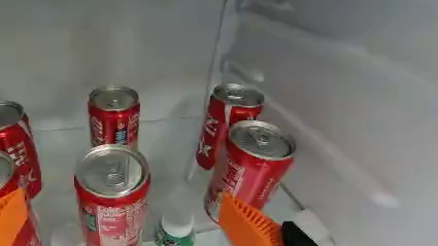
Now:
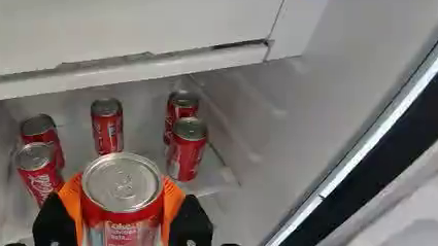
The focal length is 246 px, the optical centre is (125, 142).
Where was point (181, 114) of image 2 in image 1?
[236, 117]
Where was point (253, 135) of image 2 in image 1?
[380, 156]
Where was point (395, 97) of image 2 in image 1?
out of view
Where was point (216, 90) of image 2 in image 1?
[292, 83]
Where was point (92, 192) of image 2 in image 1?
moved
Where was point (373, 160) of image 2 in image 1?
out of view
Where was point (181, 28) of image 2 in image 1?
out of view
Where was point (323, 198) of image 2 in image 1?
out of view
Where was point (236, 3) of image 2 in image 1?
out of view
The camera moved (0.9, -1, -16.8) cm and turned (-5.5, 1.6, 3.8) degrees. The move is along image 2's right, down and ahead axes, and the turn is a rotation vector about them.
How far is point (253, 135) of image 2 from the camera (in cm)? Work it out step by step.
In image 1: (380, 156)
Lens distortion: too large to triangulate
Estimated depth: about 36.7 cm
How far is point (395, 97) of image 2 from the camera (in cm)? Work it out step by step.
In image 1: out of view, so can't triangulate
Estimated depth: about 20.2 cm
